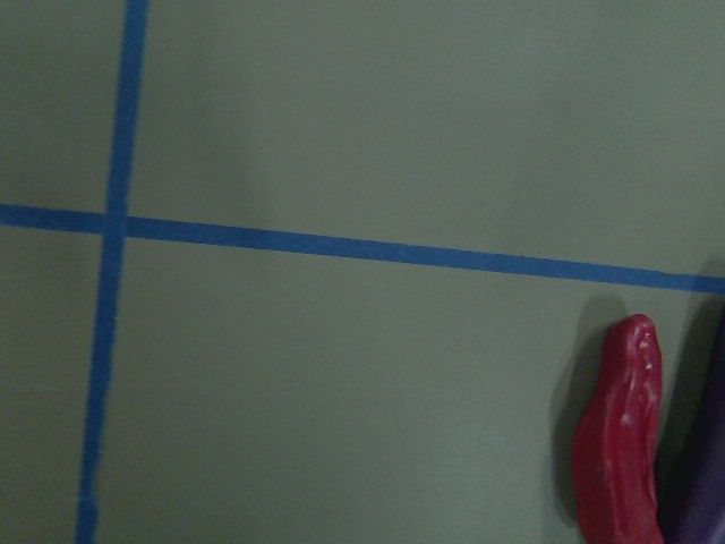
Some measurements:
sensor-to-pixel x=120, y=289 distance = 23.7 cm
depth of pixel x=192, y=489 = 25.4 cm
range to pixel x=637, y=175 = 26.8 cm
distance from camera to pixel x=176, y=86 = 22.3 cm
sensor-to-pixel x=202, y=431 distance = 25.1 cm
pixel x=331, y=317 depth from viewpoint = 25.5 cm
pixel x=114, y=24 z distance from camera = 21.9 cm
